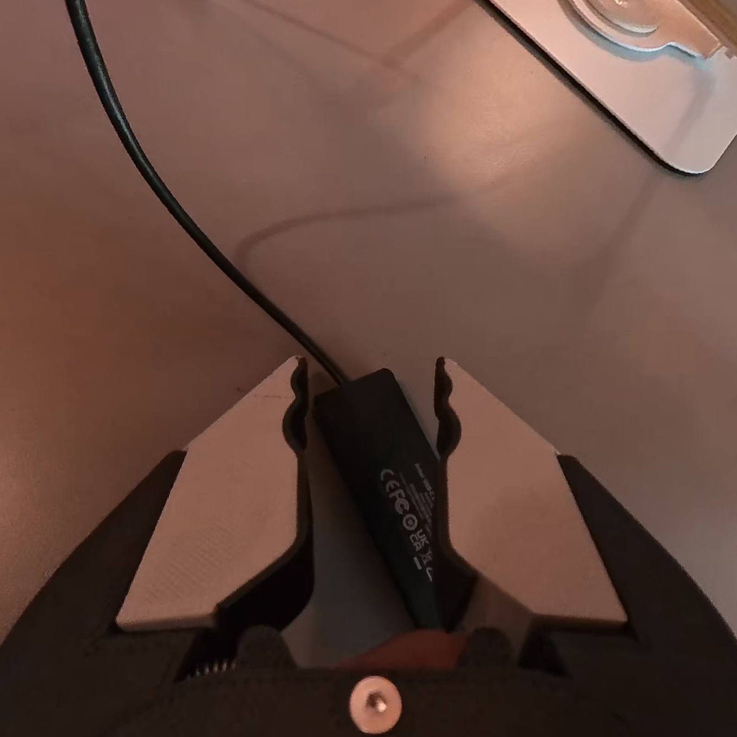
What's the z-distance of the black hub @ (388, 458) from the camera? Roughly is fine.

15 cm

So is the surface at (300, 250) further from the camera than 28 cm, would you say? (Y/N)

N

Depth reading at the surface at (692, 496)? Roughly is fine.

19 cm

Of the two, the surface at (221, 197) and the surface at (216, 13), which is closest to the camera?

the surface at (221, 197)

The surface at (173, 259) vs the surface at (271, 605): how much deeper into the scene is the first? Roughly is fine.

10 cm

